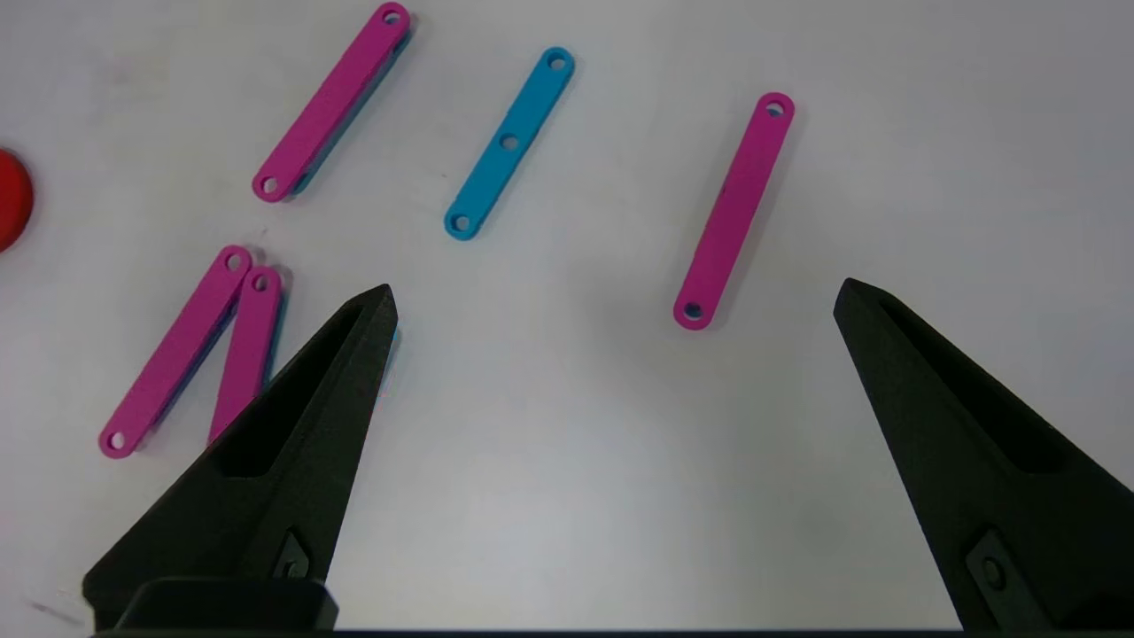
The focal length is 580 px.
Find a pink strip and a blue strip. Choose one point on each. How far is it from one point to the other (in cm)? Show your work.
Pink strip: pixel (749, 171), depth ≈ 29.0 cm
Blue strip: pixel (545, 85), depth ≈ 30.7 cm
Offset in the image plane ≈ 11.5 cm
Depth offset = 30.7 - 29.0 = 1.7 cm
Total distance = √(offset in the image plane² + depth offset²) = √(11.5² + 1.7²) = 11.6 cm
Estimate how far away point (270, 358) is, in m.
0.309
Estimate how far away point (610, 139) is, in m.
0.309
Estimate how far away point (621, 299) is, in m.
0.299
